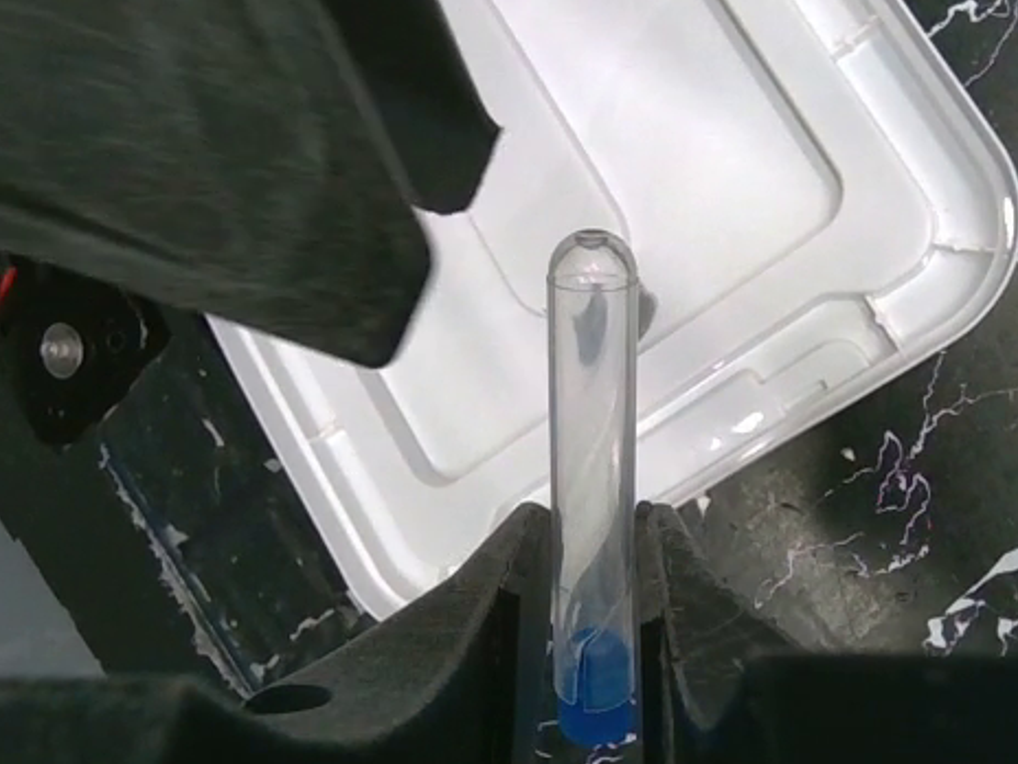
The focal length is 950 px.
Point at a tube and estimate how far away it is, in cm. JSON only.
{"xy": [593, 286], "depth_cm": 12.8}
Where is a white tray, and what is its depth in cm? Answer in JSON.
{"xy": [729, 104], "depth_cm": 25.5}
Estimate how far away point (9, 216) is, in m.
0.07
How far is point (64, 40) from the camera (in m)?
0.07
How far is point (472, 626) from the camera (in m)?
0.09
